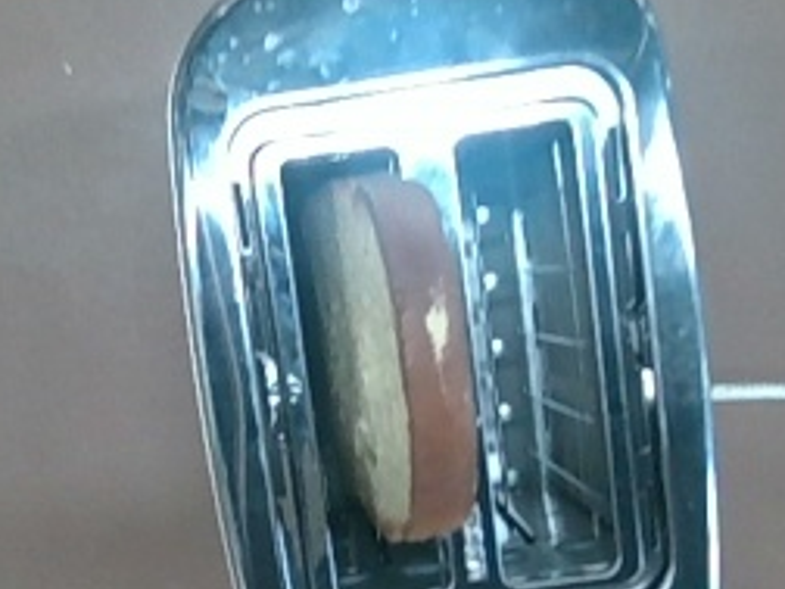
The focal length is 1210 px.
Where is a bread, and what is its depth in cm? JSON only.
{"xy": [372, 232], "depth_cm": 32.2}
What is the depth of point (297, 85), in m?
0.354
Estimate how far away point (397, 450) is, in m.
0.331
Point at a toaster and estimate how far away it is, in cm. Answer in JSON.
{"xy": [484, 70], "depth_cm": 35.1}
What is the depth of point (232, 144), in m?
0.358
